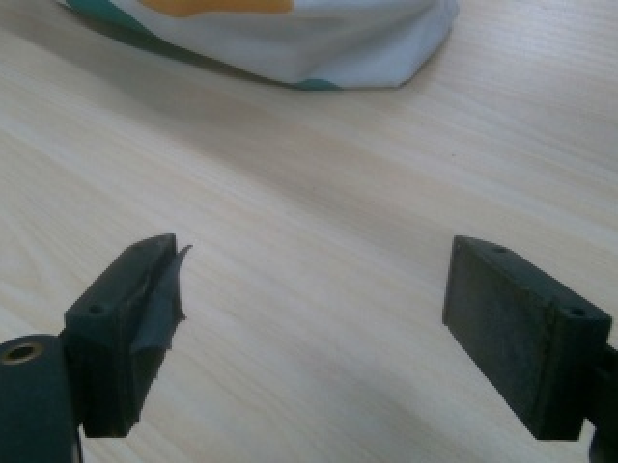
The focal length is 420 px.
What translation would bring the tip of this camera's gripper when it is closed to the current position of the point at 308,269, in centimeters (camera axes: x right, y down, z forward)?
(0.0, 0.5, 3.9)

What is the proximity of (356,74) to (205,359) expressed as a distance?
15.0 centimetres

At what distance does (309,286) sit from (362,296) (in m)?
0.02

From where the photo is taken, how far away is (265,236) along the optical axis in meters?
0.16

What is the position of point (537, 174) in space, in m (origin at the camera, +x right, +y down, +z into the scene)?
(0.092, -0.023, 0.177)

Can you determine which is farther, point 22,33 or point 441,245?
point 22,33

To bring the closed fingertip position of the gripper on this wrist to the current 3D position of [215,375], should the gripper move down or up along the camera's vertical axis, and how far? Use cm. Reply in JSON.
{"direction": "down", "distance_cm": 3.7}

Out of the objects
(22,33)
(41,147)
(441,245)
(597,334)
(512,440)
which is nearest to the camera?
(597,334)

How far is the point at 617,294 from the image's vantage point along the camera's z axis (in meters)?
0.14

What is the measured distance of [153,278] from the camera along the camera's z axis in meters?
0.08

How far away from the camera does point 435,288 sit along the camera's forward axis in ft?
0.48

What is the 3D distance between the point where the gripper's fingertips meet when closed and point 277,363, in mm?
39

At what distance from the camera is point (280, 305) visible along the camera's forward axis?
143 mm

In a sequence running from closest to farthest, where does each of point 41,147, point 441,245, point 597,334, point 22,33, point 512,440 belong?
point 597,334
point 512,440
point 441,245
point 41,147
point 22,33

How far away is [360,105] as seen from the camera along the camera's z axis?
0.681ft

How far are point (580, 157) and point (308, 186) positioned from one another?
4.50 inches

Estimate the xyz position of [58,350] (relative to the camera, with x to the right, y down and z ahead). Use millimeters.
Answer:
(-38, 18, 60)

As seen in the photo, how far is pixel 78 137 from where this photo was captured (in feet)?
0.65

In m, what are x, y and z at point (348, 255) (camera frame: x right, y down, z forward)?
(0.014, 0.009, 0.155)

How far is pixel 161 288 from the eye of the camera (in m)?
0.08

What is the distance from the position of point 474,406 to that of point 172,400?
0.09 metres

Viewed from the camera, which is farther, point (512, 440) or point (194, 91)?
point (194, 91)

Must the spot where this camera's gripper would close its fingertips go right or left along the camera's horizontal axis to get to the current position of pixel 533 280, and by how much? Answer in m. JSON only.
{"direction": "right", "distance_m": 0.041}

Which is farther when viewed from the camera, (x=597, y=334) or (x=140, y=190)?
(x=140, y=190)

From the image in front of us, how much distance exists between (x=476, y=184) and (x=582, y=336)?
0.376 feet

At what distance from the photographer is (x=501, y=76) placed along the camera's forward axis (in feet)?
0.72

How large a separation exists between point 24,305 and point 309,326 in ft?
0.35
